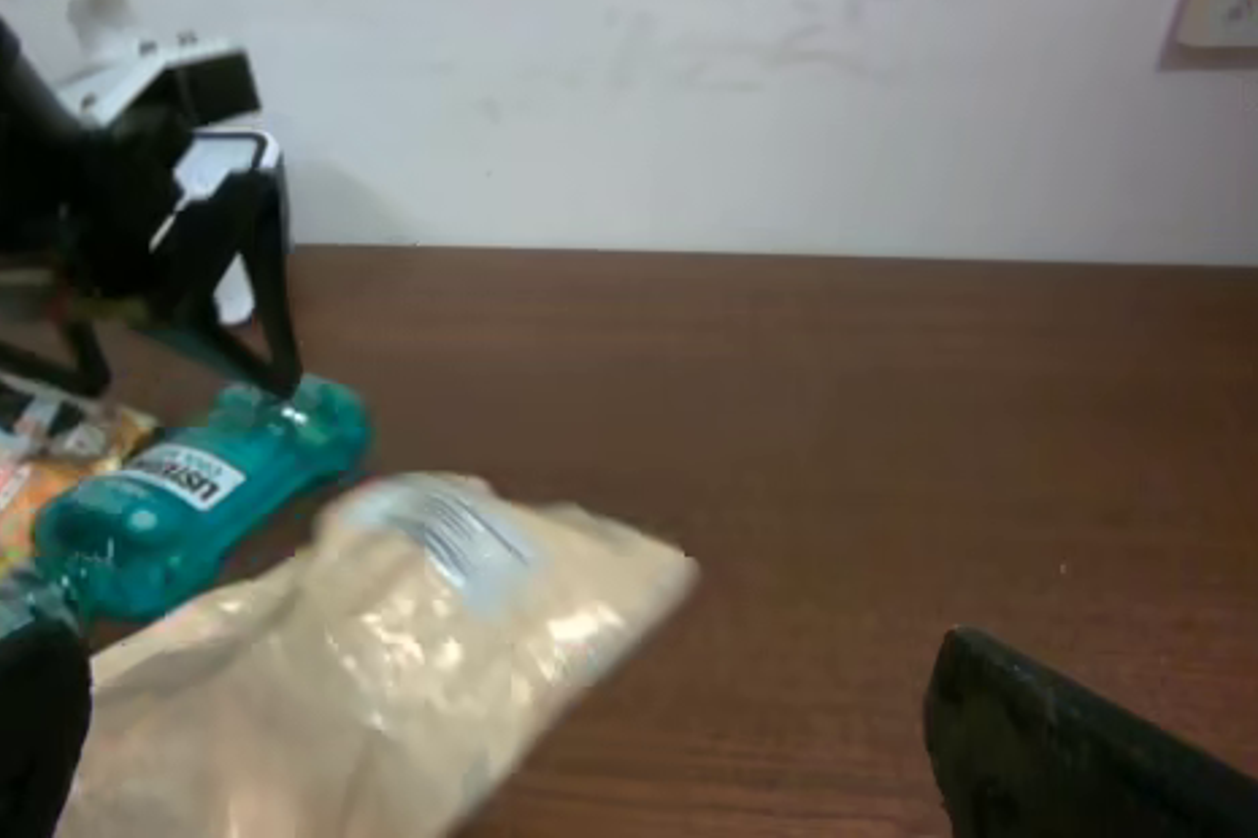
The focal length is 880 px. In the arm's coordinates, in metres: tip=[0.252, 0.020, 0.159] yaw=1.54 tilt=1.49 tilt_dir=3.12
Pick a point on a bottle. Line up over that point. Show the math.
Bottle: at (188, 501)
Spot straight below the gripper: below the image
Error right in the image ≈ -0.127 m
Error up in the image ≈ 0.199 m
Image right, in the arm's axes = (cos(yaw), sin(yaw)) = (cos(1.54), sin(1.54)) = (0.031, 1.000)
Image up, in the arm's axes = (-sin(yaw), cos(yaw)) = (-1.000, 0.031)
Move = error right × image right + error up × image up = -0.127 × (0.031, 1.000) + 0.199 × (-1.000, 0.031) = (-0.203, -0.121) m
Goal = tip + move = (0.252, 0.020) + (-0.203, -0.121) = (0.049, -0.101) m
Length of the move = √((-0.203)² + (-0.121)²) = 0.236 m
Lined up before the move (within 0.02 m)? 0.236 ≥ 0.02, so no
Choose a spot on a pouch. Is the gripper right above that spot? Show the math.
Pouch: at (377, 623)
Spot straight below the gripper: below the image
Error right in the image ≈ -0.044 m
Error up in the image ≈ 0.133 m
Image right, in the arm's axes = (cos(yaw), sin(yaw)) = (cos(1.54), sin(1.54)) = (0.031, 1.000)
Image up, in the arm's axes = (-sin(yaw), cos(yaw)) = (-1.000, 0.031)
Move = error right × image right + error up × image up = -0.044 × (0.031, 1.000) + 0.133 × (-1.000, 0.031) = (-0.134, -0.040) m
Goal = tip + move = (0.252, 0.020) + (-0.134, -0.040) = (0.118, -0.020) m
Length of the move = √((-0.134)² + (-0.040)²) = 0.140 m
Lined up (within 0.02 m)? 0.140 ≥ 0.02, so no
